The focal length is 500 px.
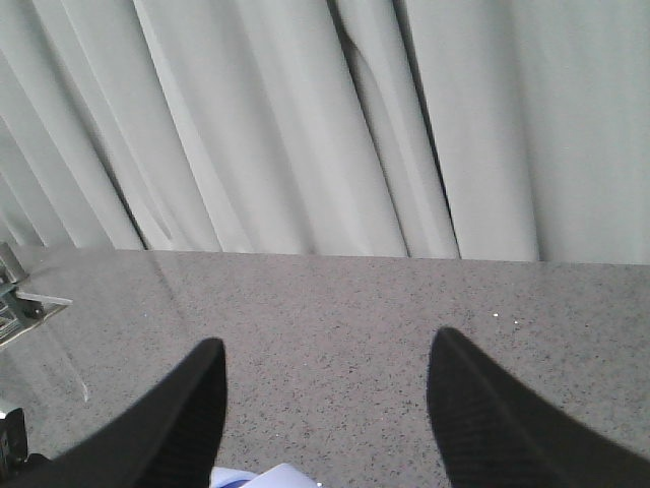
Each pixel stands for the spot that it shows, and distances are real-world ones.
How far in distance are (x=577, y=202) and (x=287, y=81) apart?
1.279ft

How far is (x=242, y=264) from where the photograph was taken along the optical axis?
2.700 ft

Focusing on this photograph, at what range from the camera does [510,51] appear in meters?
0.52

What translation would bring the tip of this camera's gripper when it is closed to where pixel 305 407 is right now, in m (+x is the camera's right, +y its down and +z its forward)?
(-0.024, 0.138, 0.370)

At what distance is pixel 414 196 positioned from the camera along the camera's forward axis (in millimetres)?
644

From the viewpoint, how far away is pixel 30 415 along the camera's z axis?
612 millimetres

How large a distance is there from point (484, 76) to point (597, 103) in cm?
11.3

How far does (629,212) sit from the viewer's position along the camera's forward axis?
526mm

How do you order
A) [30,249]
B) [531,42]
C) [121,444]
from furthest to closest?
[30,249]
[531,42]
[121,444]

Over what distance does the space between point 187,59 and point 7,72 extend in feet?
1.58

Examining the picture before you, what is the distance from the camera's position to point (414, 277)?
64.0 centimetres

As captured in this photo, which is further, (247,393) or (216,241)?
(216,241)

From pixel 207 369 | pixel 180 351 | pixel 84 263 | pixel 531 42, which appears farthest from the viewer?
pixel 84 263

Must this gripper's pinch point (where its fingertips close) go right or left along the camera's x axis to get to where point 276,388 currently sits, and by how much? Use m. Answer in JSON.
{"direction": "left", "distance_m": 0.055}

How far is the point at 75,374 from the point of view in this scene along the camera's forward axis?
26.20 inches

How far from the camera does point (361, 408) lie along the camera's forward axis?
464mm

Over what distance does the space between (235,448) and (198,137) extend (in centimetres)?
46.6

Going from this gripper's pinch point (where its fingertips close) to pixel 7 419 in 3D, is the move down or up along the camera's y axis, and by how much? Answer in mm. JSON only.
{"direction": "down", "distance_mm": 113}

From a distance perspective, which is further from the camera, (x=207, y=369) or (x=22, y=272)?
(x=22, y=272)

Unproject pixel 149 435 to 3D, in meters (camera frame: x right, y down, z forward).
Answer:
(-0.027, 0.030, 0.074)

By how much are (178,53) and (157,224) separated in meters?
0.38

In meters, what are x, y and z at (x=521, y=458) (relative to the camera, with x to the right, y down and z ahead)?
(0.026, 0.030, 0.067)

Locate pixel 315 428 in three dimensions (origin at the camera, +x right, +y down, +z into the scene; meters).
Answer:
(-0.012, 0.179, 0.458)

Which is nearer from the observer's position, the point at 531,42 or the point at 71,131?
the point at 531,42

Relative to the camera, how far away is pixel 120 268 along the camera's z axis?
0.97 metres

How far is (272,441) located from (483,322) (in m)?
0.24

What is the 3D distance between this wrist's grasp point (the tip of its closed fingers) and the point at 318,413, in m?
0.38
